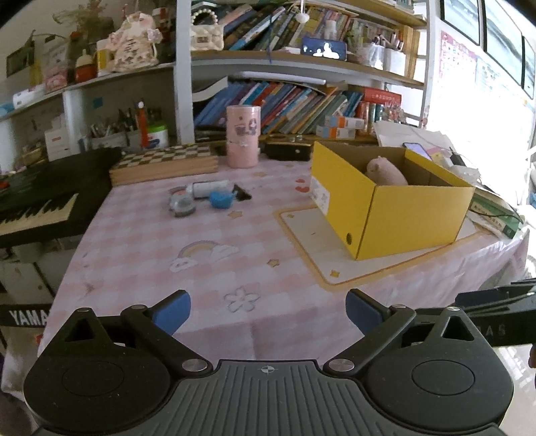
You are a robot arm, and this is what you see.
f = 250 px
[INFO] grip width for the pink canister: 8.1 cm
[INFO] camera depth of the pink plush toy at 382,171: 44.8 cm
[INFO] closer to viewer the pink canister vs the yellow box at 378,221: The yellow box
